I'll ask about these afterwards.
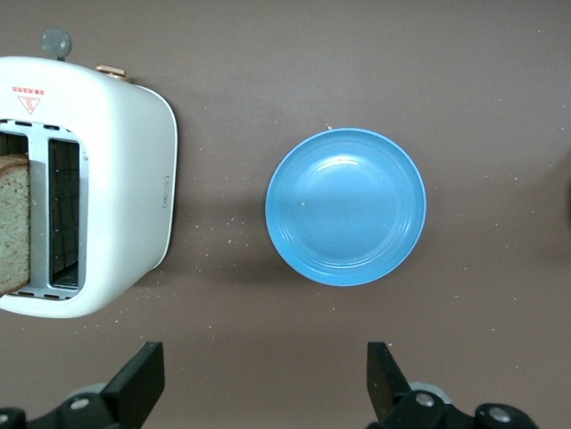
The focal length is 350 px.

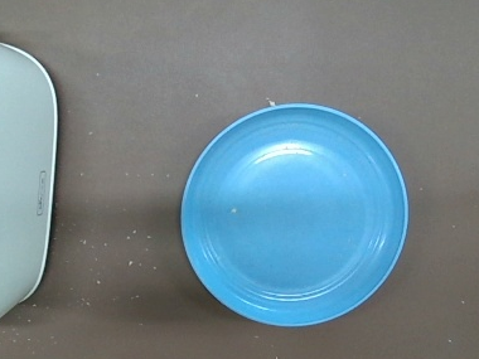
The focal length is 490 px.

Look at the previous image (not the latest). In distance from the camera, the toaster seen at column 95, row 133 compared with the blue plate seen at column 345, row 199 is closer.
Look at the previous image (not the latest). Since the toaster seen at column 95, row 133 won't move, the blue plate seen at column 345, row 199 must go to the left in the image to meet it.
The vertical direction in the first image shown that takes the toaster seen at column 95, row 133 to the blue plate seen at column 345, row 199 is down.
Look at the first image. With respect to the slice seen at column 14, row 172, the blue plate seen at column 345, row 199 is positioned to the right in the frame.
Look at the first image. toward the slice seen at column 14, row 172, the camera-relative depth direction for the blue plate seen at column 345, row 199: closer
